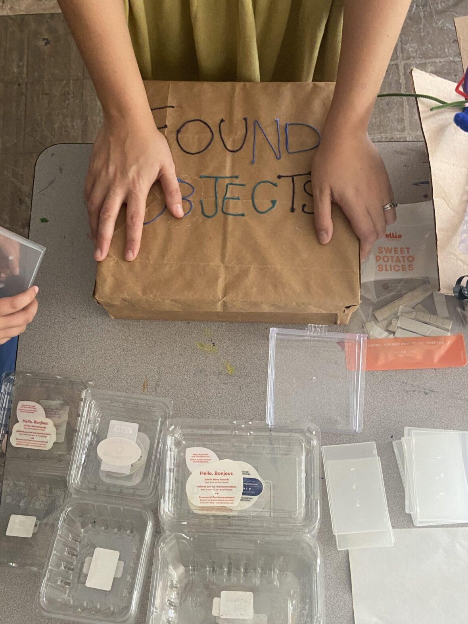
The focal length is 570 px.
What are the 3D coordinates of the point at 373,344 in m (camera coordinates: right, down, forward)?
(0.23, 0.05, 0.96)

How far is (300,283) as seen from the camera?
32.2 inches

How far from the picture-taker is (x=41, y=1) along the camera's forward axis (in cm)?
202

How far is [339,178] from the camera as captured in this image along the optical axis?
84cm

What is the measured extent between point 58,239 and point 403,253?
0.61m

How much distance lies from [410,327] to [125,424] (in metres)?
0.50

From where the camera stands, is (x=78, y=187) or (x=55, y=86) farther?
(x=55, y=86)

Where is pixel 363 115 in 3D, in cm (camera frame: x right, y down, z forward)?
(19, -29, 86)

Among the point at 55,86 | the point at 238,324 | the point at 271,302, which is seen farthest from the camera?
the point at 55,86

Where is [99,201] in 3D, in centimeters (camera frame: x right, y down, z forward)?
(-21, -17, 87)

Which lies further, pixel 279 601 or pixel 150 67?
pixel 150 67

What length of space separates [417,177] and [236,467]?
616 mm

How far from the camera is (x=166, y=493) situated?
34.7 inches

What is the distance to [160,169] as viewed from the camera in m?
0.85

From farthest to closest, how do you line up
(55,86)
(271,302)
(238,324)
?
(55,86), (238,324), (271,302)

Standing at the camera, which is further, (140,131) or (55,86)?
(55,86)

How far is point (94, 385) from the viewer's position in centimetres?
94

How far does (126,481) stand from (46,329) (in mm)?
299

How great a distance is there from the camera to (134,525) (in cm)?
90

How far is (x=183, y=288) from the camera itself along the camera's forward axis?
2.68 ft

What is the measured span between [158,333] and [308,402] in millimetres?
277

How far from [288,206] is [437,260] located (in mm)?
228

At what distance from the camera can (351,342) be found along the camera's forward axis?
37.7 inches
